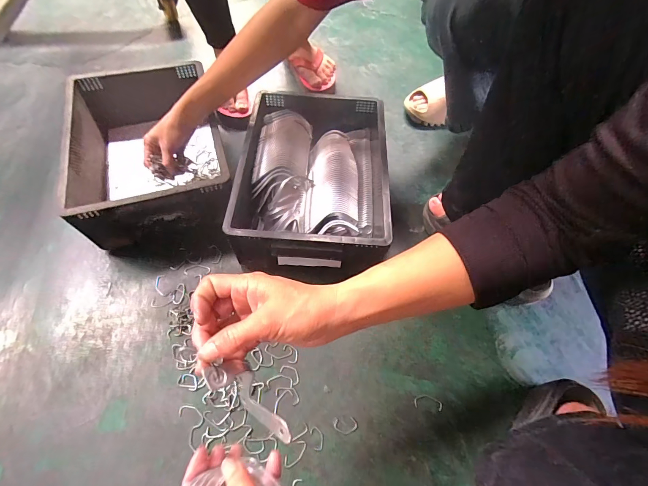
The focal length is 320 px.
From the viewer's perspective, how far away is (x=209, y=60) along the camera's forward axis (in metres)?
0.858

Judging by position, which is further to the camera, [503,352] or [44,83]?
[44,83]

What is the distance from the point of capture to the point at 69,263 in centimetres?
54.7

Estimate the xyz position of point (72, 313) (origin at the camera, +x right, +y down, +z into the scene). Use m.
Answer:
(-0.397, 0.111, 0.505)

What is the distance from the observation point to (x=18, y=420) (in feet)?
1.406

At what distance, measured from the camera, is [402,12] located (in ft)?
3.394

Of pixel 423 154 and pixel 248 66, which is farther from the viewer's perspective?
pixel 423 154

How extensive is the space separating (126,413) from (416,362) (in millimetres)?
419

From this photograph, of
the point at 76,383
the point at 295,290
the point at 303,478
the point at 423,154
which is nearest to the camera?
the point at 295,290

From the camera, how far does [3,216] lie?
0.599 metres

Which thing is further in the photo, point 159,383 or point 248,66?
point 248,66

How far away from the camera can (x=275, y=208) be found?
561mm

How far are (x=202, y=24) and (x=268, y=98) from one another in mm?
262

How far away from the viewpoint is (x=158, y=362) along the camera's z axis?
0.477 meters

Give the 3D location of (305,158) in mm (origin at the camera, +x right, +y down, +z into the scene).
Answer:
(-36, -164, 621)

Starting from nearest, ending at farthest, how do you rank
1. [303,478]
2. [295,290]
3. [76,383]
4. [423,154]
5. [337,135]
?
[295,290] < [303,478] < [76,383] < [337,135] < [423,154]

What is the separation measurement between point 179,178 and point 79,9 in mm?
800

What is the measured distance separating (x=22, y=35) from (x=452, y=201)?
1150mm

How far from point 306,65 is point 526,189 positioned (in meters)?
0.675

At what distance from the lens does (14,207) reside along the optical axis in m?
0.604

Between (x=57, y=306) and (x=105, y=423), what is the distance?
8.11 inches

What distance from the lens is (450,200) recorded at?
506 mm

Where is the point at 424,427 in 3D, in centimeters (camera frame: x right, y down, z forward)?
(14.0, 25.7, 44.6)
